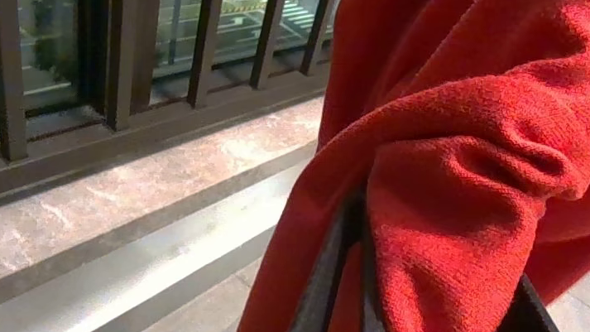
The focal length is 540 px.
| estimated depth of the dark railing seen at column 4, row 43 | 55.9 cm |
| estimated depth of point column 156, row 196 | 73.0 cm |
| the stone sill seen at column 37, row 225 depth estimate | 64.3 cm |
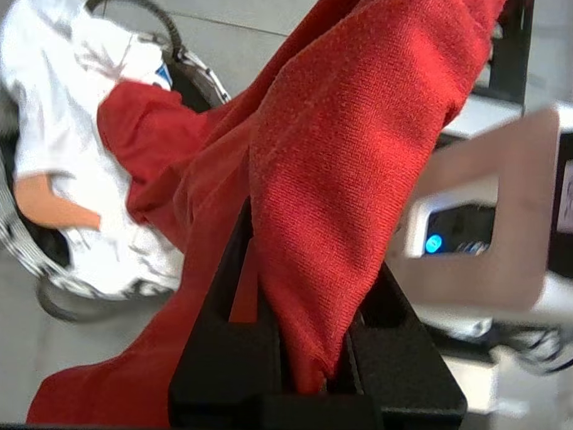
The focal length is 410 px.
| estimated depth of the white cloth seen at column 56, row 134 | 53.9 cm |
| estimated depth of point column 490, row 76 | 55.7 cm |
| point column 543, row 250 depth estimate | 26.2 cm |
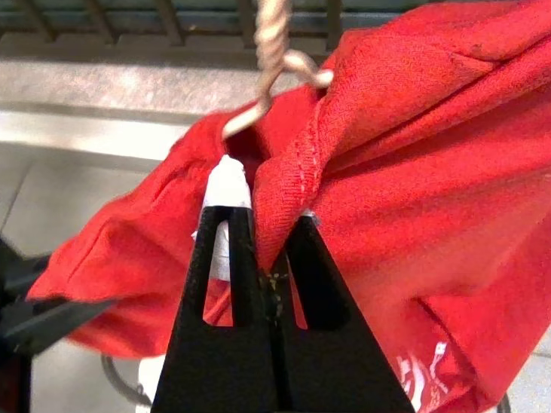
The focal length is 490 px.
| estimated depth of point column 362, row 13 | 72.0 cm |
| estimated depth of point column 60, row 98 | 86.2 cm |
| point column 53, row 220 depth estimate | 107.8 cm |
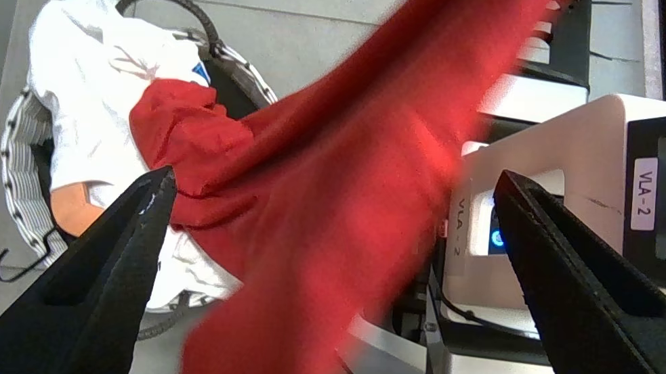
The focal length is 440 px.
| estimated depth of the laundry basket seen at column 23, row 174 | 55.1 cm |
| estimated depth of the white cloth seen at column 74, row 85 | 54.2 cm |
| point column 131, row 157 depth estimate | 56.5 cm |
